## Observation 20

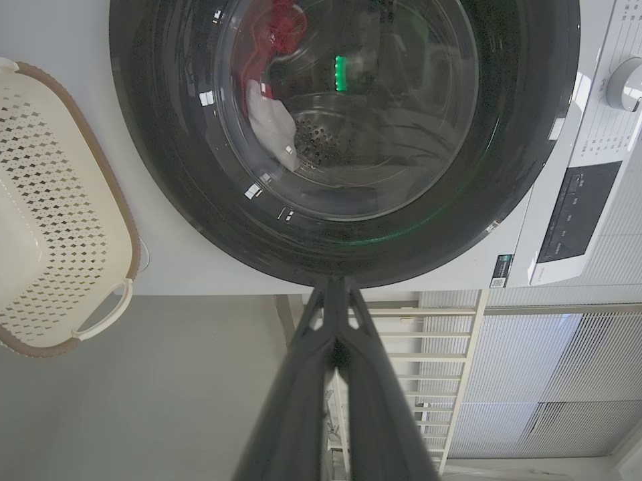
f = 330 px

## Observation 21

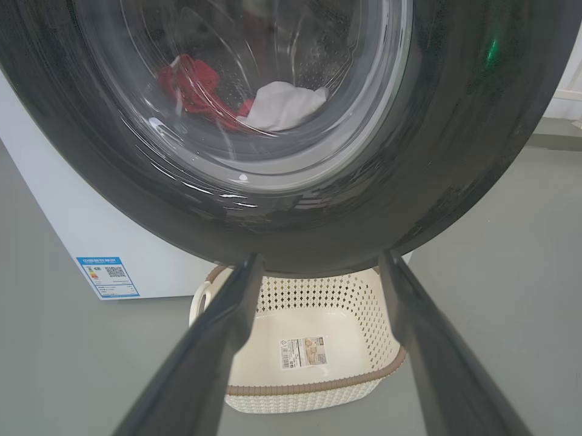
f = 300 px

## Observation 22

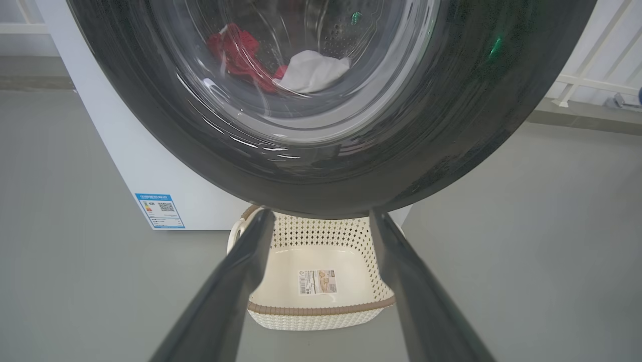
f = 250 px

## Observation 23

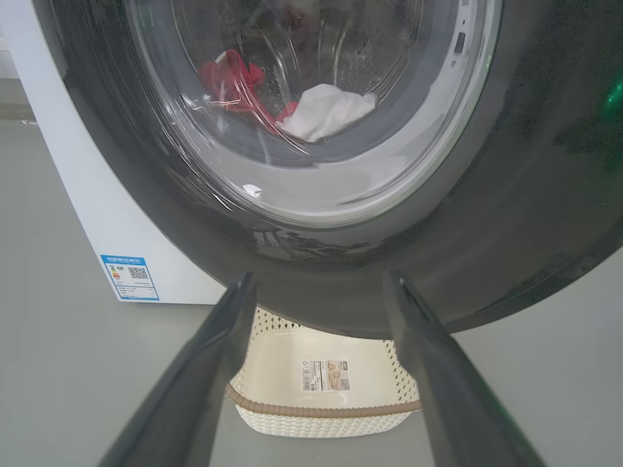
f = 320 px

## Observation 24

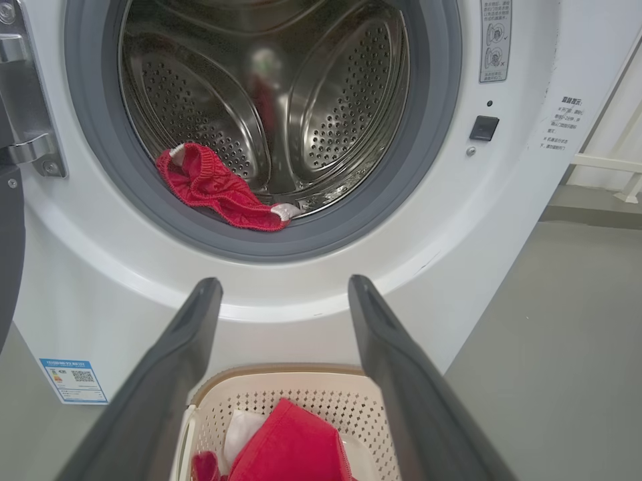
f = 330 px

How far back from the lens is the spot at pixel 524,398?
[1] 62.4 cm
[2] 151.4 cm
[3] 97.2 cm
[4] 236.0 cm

[1]

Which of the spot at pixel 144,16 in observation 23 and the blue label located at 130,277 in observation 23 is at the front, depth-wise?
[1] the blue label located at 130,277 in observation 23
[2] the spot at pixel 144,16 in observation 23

[2]

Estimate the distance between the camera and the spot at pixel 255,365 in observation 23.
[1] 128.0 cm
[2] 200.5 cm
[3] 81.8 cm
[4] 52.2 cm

[4]

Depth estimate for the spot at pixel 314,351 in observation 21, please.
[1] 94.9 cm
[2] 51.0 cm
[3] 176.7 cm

[2]

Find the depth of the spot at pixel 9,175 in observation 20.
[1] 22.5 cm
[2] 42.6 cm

[2]

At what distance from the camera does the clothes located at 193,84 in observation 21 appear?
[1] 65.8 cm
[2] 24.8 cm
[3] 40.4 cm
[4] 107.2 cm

[3]

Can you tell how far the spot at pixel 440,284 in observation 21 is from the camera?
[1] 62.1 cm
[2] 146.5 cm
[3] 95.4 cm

[1]

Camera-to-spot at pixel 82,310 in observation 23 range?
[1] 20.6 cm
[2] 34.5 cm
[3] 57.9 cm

[3]

